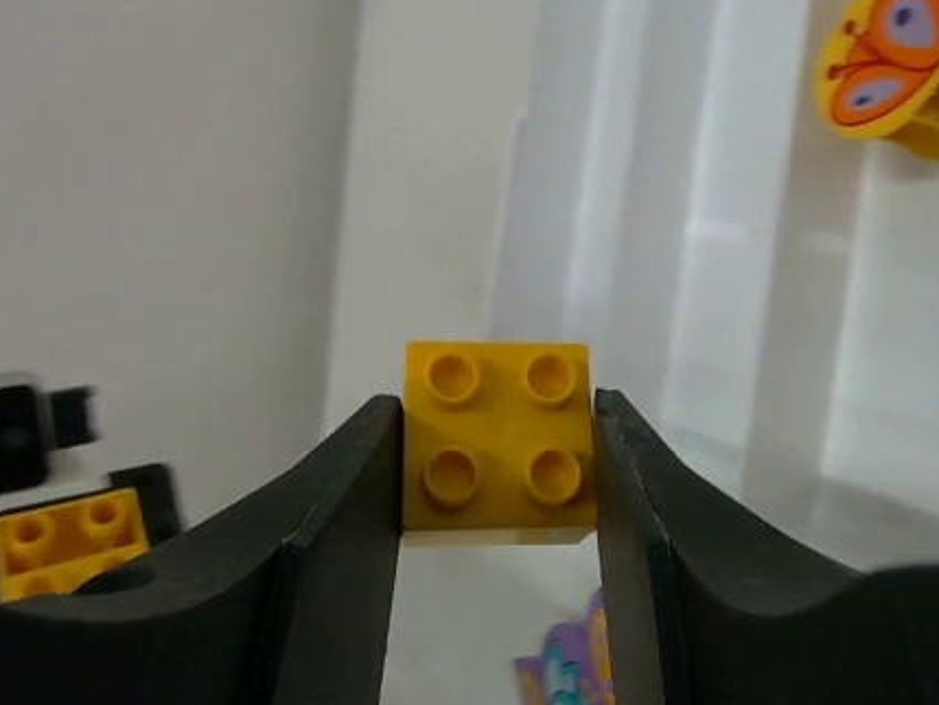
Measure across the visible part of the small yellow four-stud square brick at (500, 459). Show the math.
Real size ≈ 3.2 cm
Edges: (500, 342), (500, 541)
Apparent size = 541 − 342 = 199 px
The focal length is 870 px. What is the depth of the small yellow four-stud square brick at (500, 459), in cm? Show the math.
Depth = focal length × real size / apparent size = 870 × 3.2 / 199 = 14.0 cm
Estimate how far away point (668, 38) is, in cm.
31.6
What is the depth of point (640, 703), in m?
0.083
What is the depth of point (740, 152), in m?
0.305
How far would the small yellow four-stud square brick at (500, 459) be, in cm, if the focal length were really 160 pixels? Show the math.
Depth = focal length × real size / apparent size = 160 × 3.2 / 199 = 2.6 cm
